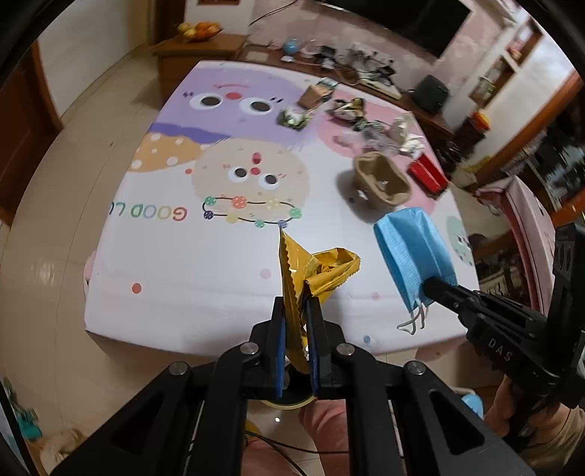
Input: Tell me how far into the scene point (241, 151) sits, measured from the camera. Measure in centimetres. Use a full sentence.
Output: The distance between the camera and point (241, 151) comes out to 33.1 centimetres.
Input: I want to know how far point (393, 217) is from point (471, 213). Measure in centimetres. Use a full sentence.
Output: A straight line from point (393, 217) to point (471, 213) would be 210.1 centimetres long.
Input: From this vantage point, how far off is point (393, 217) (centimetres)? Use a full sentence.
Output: The camera is separated from point (393, 217) by 18.6 centimetres.
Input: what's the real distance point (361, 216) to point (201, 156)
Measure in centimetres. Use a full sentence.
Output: The segment joining point (361, 216) and point (201, 156) has a length of 25.5 centimetres.
